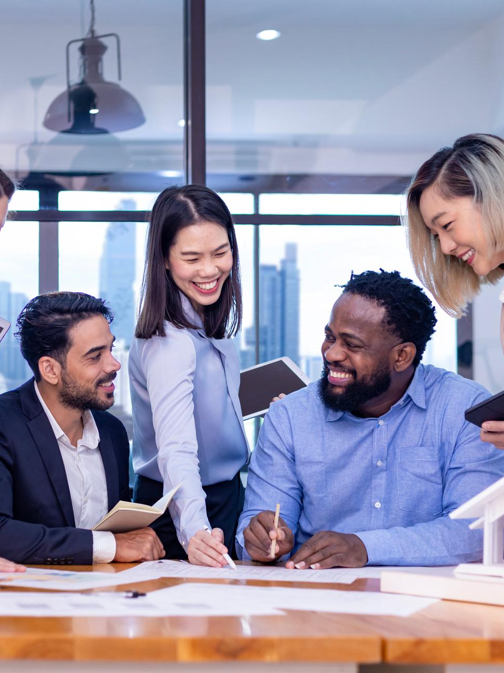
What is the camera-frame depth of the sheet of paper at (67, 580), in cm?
179.0
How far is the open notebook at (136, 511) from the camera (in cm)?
204.9
